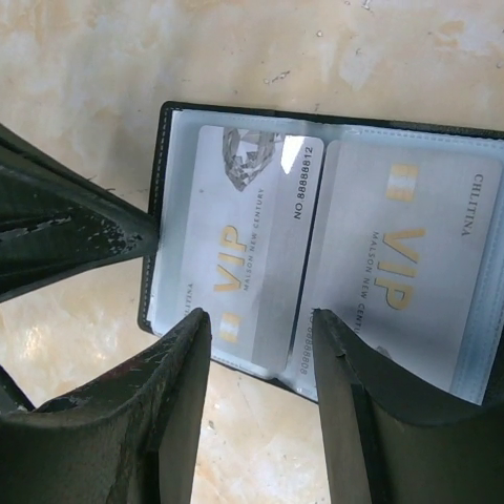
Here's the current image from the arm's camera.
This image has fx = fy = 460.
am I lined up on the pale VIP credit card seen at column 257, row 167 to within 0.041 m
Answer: Yep
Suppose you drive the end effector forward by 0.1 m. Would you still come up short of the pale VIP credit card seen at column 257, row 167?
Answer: Nope
